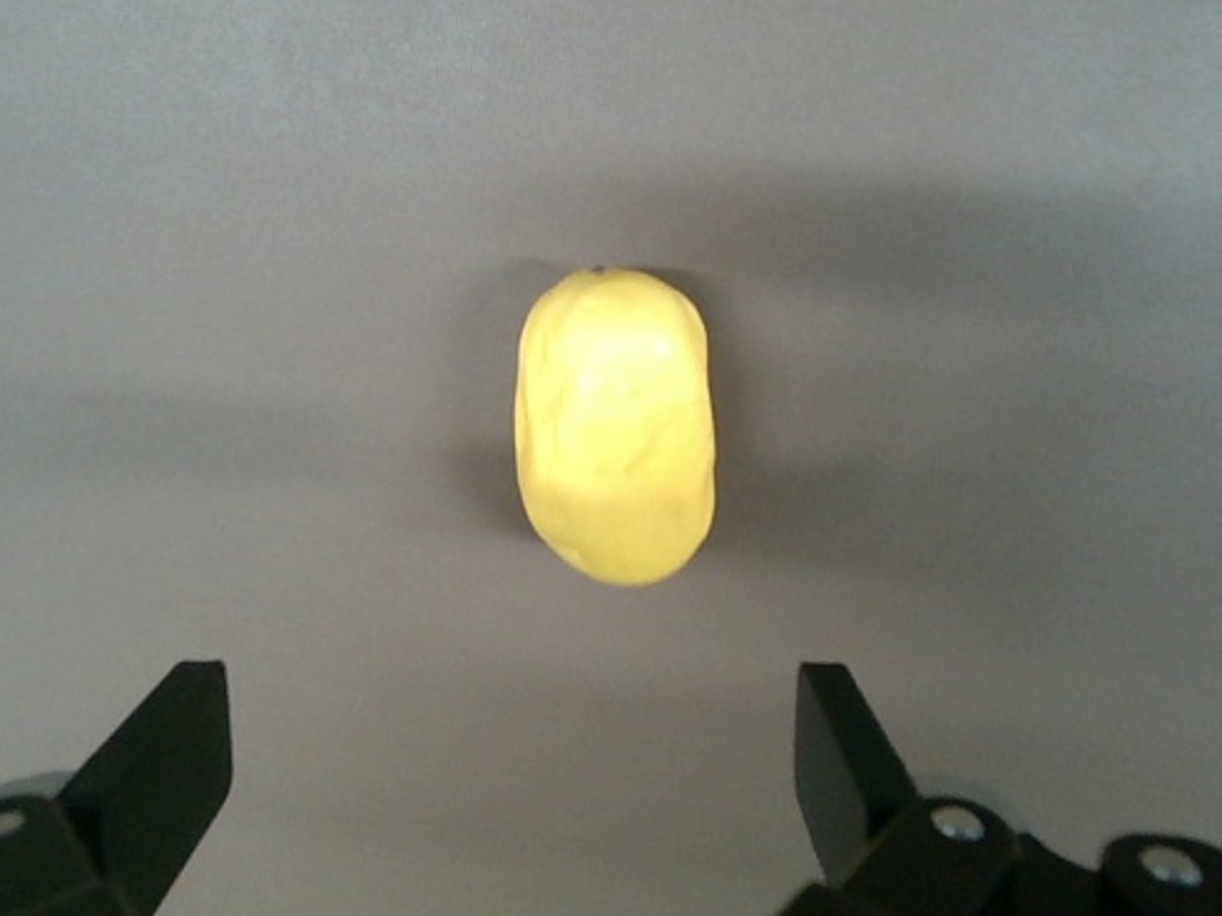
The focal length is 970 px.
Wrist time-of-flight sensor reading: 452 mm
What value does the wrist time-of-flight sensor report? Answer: 452 mm
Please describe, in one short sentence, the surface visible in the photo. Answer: The surface is plain, smooth and grey.
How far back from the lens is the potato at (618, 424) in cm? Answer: 21.2 cm
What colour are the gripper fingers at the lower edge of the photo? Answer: Black
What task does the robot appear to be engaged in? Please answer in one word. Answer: Grasping
